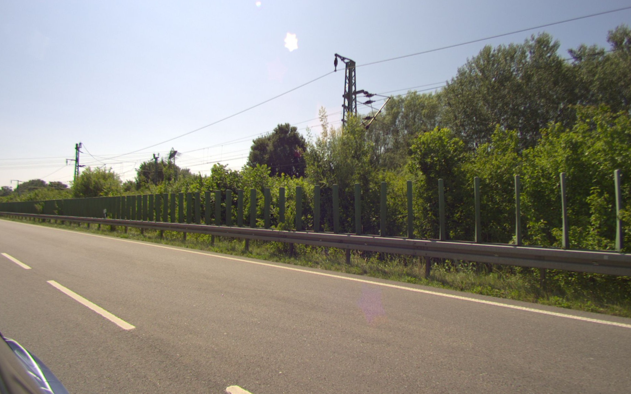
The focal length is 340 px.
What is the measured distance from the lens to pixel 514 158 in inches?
334

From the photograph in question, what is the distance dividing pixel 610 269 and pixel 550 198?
3056 millimetres

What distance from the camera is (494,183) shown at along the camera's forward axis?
358 inches

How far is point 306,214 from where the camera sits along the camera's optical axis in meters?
12.6

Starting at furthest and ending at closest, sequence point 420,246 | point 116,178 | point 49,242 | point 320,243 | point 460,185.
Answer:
point 116,178 → point 49,242 → point 460,185 → point 320,243 → point 420,246

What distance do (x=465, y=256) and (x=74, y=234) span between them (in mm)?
18862

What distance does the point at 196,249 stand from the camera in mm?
11025

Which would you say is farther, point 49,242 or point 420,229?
point 49,242

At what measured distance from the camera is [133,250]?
1071 centimetres

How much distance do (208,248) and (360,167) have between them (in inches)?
228

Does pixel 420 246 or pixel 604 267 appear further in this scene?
pixel 420 246

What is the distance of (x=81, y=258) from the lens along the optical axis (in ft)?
30.7

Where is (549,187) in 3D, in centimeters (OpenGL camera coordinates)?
(516, 19, -766)

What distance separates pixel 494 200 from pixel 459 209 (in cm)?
92

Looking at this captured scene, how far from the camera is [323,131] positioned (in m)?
12.7

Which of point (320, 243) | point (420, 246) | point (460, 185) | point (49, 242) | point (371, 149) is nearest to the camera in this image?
point (420, 246)

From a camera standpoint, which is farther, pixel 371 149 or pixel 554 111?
pixel 554 111

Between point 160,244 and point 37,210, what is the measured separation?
24.8 meters

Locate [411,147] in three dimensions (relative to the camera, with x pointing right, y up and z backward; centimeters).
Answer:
(286, 145, -1026)

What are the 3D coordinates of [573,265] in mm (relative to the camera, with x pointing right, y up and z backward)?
(3921, -1015, -5287)

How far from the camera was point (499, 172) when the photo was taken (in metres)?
8.74

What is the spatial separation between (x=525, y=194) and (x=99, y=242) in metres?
14.4

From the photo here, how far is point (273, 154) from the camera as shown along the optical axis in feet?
186
